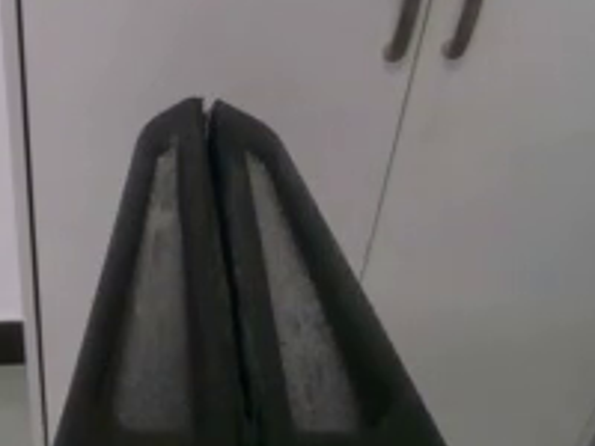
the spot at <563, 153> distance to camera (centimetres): 72.8
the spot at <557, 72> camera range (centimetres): 67.6
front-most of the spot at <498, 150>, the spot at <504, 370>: spot at <498, 150>
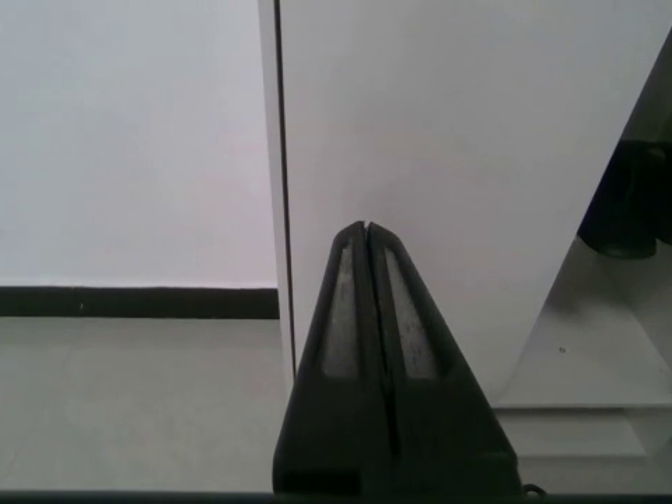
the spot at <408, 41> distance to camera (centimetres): 29.1
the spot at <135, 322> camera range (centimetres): 82.4
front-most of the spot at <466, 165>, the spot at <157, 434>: spot at <466, 165>
